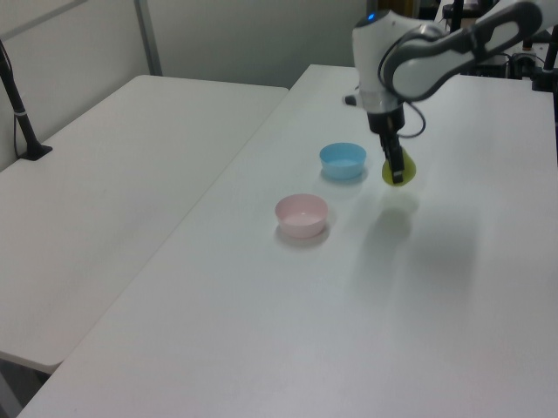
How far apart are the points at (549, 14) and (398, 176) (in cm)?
42.6
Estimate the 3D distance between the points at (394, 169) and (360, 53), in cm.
25.2
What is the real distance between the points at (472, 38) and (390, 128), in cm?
27.1
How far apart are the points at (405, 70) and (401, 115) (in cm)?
19.3
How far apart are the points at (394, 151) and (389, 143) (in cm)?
2.9
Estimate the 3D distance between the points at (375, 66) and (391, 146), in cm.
17.6
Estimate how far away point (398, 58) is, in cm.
91.1
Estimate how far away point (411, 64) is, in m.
0.899
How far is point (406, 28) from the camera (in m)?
0.975
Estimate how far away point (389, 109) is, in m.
1.059
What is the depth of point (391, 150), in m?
1.087
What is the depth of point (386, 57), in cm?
99.9
